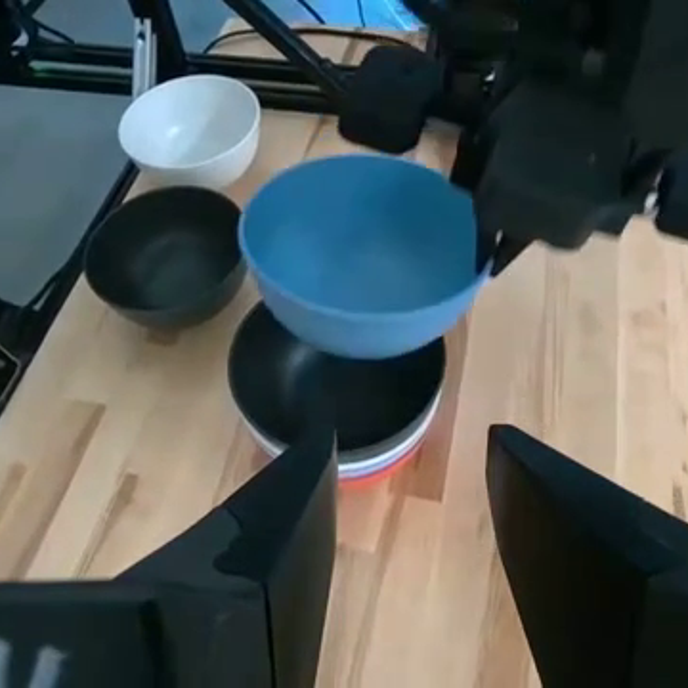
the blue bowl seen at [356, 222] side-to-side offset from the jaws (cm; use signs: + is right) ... -1.5
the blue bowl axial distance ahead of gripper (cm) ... 31.1
